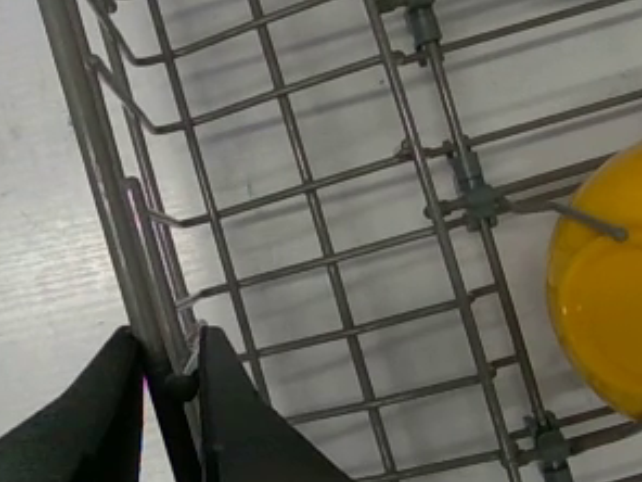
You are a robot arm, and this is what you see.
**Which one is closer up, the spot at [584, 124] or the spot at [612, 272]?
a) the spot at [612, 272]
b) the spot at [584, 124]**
a)

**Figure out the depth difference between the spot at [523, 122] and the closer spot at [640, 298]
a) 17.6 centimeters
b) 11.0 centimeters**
b)

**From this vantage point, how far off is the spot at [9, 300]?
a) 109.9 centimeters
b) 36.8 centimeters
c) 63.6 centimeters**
b)

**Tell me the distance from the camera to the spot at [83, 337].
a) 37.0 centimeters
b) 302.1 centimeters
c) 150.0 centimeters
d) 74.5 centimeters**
a)

